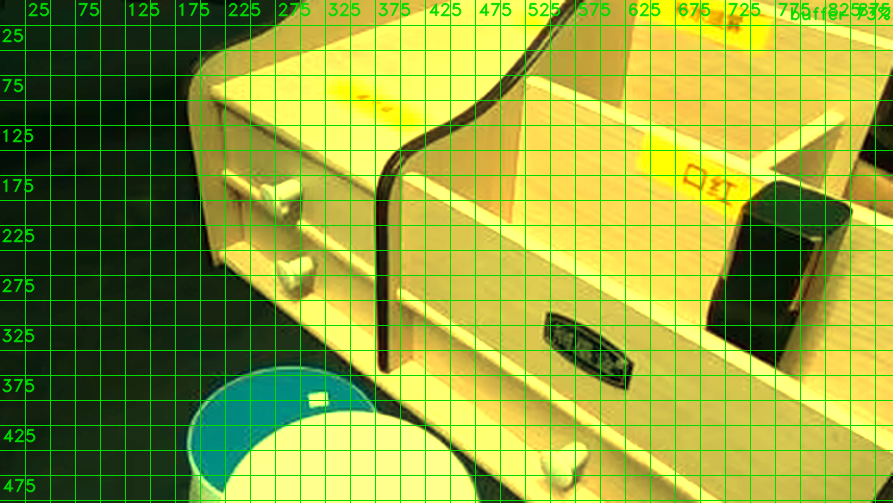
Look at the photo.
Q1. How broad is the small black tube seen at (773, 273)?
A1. 20 mm.

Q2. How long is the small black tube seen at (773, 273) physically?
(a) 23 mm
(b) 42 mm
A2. (b) 42 mm

